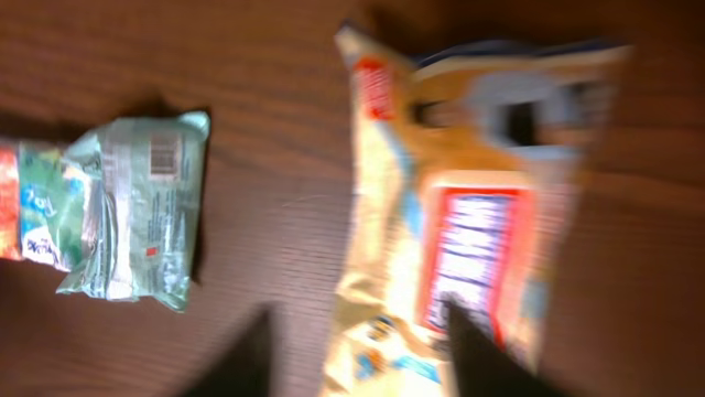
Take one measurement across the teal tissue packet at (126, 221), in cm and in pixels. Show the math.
True size ~ 10.4 cm
Endpoints: (117, 298), (139, 118)
Size in the image = sqrt((139 - 117)**2 + (298 - 118)**2) = 181 px
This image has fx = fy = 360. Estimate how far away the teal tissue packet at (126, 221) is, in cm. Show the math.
Distance from the camera = focal length * true size / size in the image = 360 * 10.4 / 181 = 20.7 cm
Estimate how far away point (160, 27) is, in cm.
20.5
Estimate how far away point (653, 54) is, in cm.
18.0
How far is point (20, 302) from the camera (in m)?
0.26
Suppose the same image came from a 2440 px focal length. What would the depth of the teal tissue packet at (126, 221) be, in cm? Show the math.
Distance from the camera = focal length * true size / size in the image = 2440 * 10.4 / 181 = 140.2 cm
